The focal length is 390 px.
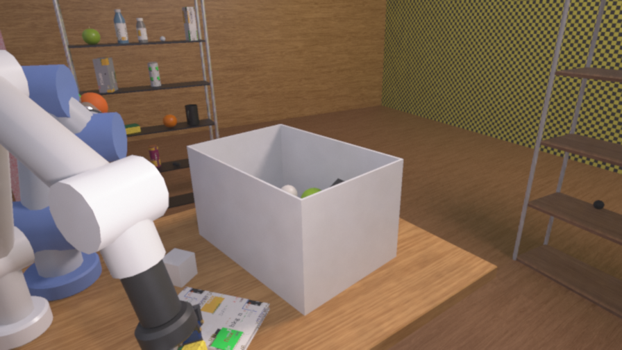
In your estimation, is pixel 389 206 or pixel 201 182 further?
pixel 201 182

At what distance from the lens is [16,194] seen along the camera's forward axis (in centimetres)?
168.5

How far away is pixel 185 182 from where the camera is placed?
282.3 cm

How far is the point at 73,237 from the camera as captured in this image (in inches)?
14.48

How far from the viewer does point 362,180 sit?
688 millimetres

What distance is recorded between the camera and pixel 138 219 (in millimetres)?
379

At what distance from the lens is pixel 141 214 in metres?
0.38

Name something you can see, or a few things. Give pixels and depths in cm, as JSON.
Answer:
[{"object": "block", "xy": [180, 266], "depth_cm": 74.4}]

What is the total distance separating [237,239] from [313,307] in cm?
21.3

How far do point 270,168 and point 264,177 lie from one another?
29 millimetres

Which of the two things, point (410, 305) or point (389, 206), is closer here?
point (410, 305)

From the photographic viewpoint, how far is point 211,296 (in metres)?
0.71

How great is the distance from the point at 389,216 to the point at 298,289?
0.24 m

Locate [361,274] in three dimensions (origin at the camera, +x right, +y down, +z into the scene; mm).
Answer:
(98, 194, 766)

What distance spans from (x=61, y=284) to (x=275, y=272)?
39.3 centimetres

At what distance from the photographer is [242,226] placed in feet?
2.50

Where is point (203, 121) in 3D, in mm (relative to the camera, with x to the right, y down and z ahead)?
(-676, -337, 2467)

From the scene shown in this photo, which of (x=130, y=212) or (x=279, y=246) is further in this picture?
(x=279, y=246)
